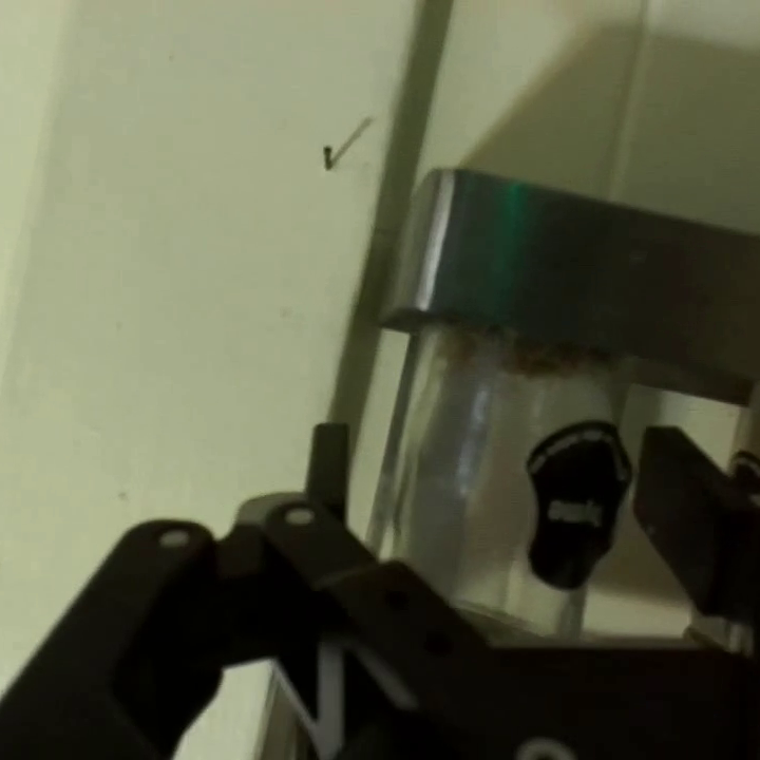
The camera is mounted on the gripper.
Question: Could you estimate how far the black label at (578, 466) is from the camera? Answer in a sentence.
Answer: That's 5.7 in.

Question: How long is the black label at (578, 466) please? Answer in a sentence.
Answer: It's about 1.2 in long.

